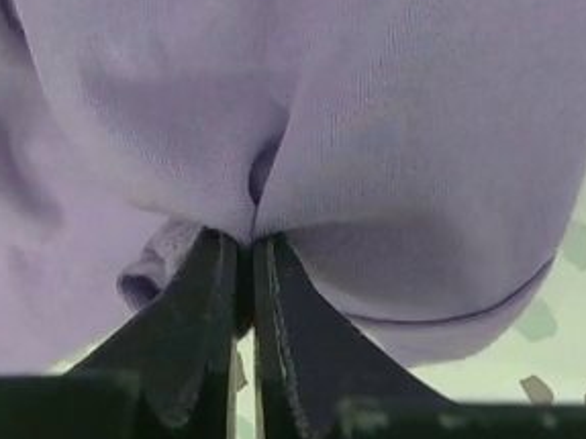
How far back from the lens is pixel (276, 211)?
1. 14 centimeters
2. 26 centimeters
1
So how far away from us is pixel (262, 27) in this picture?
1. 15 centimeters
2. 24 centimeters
1
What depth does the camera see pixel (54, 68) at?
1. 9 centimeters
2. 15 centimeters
2
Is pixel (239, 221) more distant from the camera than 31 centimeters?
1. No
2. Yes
1
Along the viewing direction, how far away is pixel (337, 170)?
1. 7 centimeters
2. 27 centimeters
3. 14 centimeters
3
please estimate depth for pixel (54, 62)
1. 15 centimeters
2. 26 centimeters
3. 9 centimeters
1
